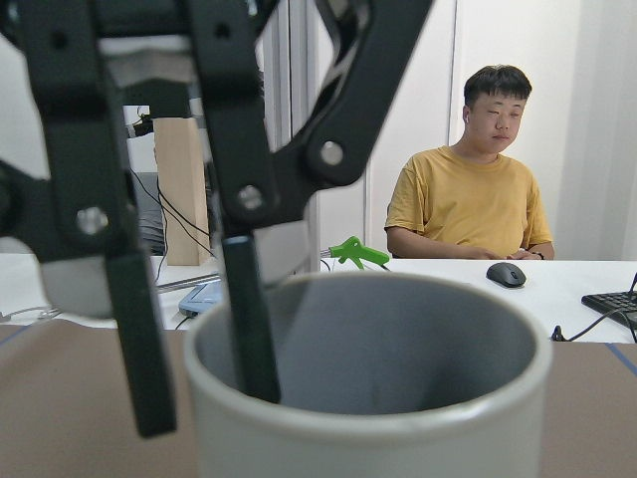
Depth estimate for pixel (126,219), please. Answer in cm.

About 9.8 cm

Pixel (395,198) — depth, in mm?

About 1642 mm

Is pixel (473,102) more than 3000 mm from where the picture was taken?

Nope

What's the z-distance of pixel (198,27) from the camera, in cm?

About 9.8 cm

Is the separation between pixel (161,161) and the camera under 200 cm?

Yep

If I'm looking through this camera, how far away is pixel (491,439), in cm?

About 8.4 cm

